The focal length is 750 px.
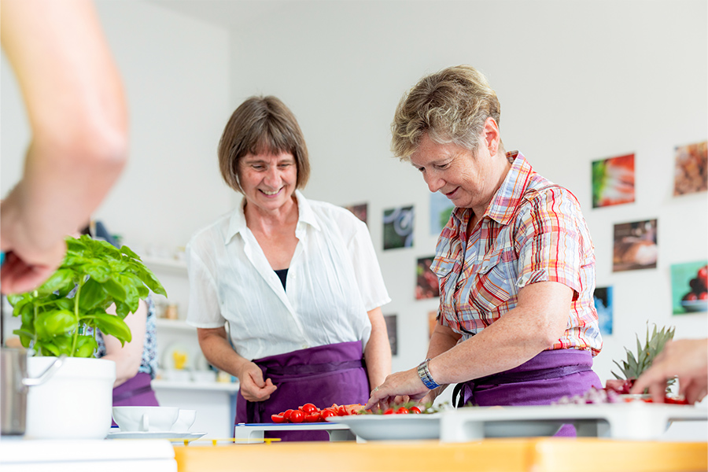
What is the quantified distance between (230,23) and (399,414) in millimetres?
4803

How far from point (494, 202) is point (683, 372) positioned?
2.43ft

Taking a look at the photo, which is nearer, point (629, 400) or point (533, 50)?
point (629, 400)

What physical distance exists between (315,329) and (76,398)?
1.27 m

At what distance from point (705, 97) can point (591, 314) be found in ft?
6.58

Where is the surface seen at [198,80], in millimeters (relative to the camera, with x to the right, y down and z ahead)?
(-1077, -1077, 5227)

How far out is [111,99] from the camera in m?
0.57

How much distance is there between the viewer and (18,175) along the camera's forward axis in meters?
4.23

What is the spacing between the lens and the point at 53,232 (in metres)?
0.64

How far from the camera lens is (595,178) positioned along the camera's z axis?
3500mm

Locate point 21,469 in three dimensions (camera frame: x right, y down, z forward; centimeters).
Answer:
(-34, 24, 78)

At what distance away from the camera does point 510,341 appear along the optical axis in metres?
1.41

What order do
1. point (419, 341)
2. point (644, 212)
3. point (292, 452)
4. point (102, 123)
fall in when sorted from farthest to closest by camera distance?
1. point (419, 341)
2. point (644, 212)
3. point (292, 452)
4. point (102, 123)

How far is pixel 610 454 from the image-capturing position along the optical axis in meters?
0.74

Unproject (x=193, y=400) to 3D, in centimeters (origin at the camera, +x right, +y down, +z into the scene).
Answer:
(-99, 102, 468)

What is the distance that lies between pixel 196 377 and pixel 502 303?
327 cm

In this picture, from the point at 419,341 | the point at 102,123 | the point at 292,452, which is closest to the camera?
the point at 102,123

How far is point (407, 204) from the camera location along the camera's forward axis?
4215 mm

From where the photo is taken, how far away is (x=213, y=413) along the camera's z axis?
478cm

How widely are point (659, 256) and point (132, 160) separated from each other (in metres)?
3.12

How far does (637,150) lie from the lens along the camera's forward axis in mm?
3393

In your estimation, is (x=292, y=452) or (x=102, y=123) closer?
(x=102, y=123)

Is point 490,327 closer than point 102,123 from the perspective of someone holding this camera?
No
